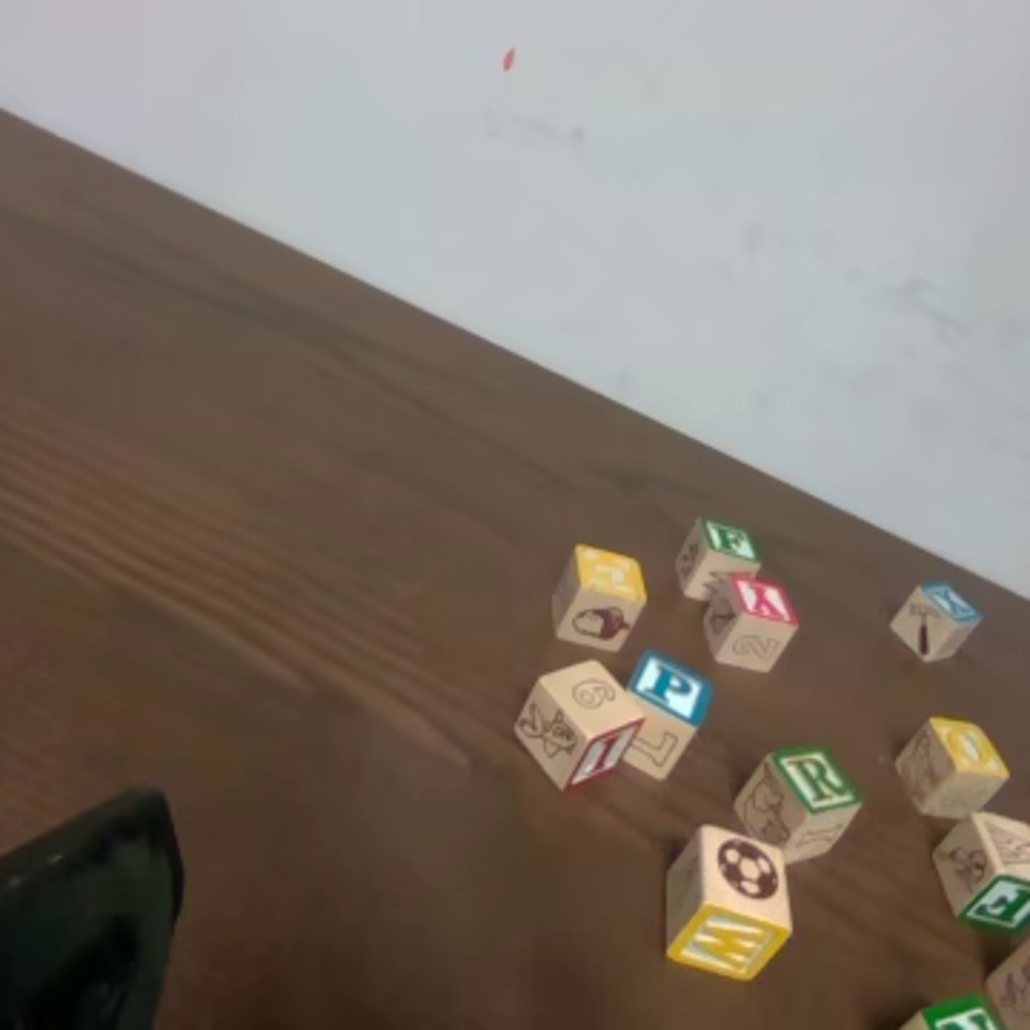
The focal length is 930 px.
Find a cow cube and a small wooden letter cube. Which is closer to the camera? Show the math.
Cow cube: pixel (951, 768), depth ≈ 38.8 cm
Small wooden letter cube: pixel (796, 802), depth ≈ 33.0 cm
Depths: 33.0 < 38.8
Answer: small wooden letter cube
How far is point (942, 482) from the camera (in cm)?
61.3
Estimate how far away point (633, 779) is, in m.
0.348
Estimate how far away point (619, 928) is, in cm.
29.3
